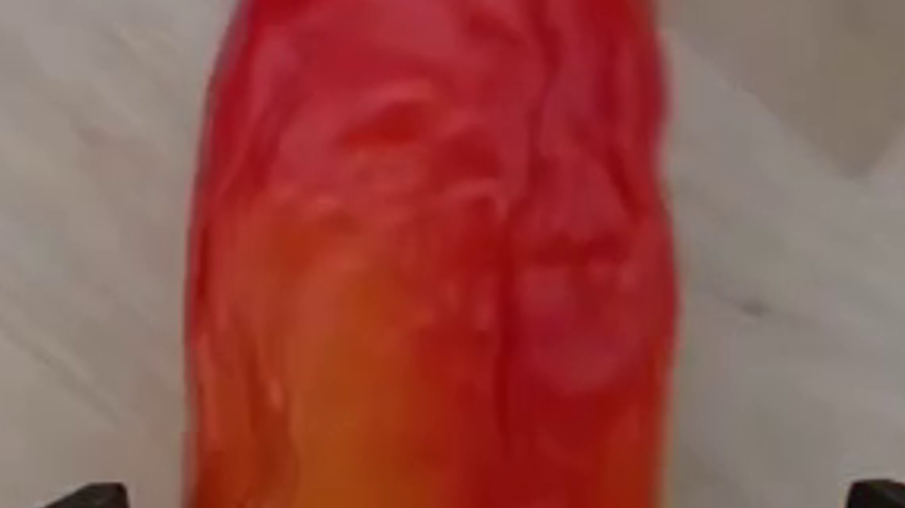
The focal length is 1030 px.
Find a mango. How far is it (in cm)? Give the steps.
Location: (430, 325)
Endpoints: (185, 342), (674, 342)
Span in pixels = 674 - 185 = 489 px
Actual span: about 4.9 cm
Distance = focal length * actual span / span in pixels = 1030 * 4.9 / 489 = 10.3 cm
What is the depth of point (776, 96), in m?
0.147
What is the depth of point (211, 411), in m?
0.101
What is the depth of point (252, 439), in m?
0.099
